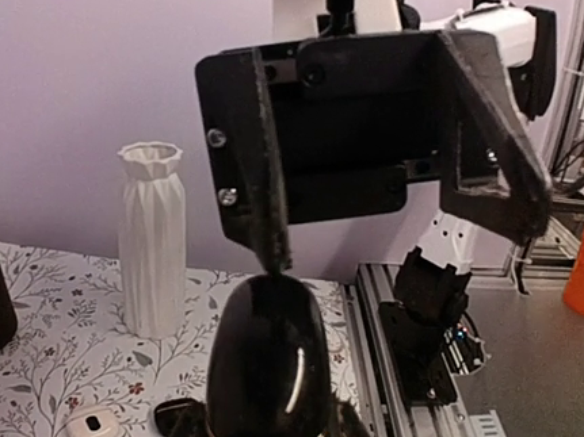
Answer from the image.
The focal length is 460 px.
> How much further away from here is the surface at [369, 130] than the surface at [305, 409]?
9.0 centimeters
> Who's closer to the camera, the surface at [339, 275] or the charging case at [92, 426]?
the charging case at [92, 426]
> i need the depth for the surface at [339, 45]
14.9 centimeters
> Depth-wise, how much farther is the surface at [106, 52] than the surface at [296, 2]?
40.2 centimeters
> depth from camera for the surface at [450, 410]
50.2 centimeters
> Roughly how far is the surface at [305, 409] from the surface at [296, 2] in the actual scene?
19.8 centimeters
